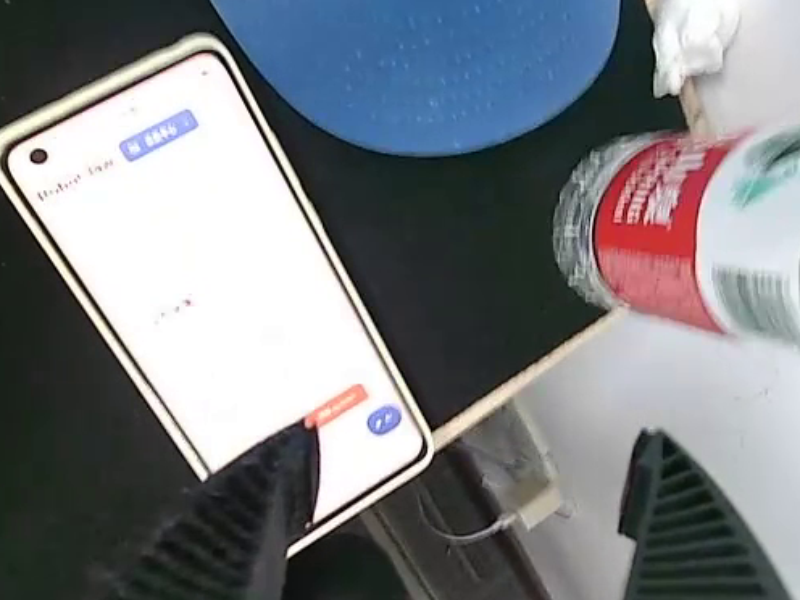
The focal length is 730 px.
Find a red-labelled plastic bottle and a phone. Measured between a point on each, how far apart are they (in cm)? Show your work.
Red-labelled plastic bottle: at (731, 237), depth ≈ 19.0 cm
Phone: at (200, 279), depth ≈ 23.5 cm
Difference across the image ≈ 14.9 cm
Depth difference = 23.5 - 19.0 = 4.5 cm
Distance = √(difference across the image² + depth difference²) = √(14.9² + 4.5²) = 15.6 cm
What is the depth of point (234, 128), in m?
0.230
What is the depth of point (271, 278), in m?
0.243
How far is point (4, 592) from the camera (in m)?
0.242
